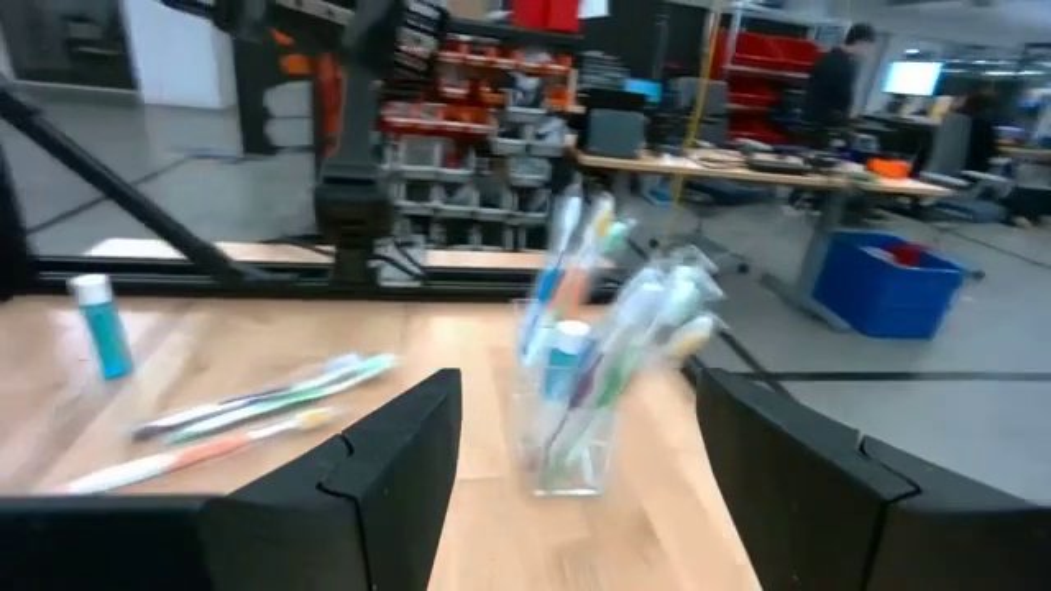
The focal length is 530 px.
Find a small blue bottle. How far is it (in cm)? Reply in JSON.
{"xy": [89, 286], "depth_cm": 43.9}
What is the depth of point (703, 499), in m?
0.41
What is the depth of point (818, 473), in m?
0.07
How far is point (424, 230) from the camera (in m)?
2.26
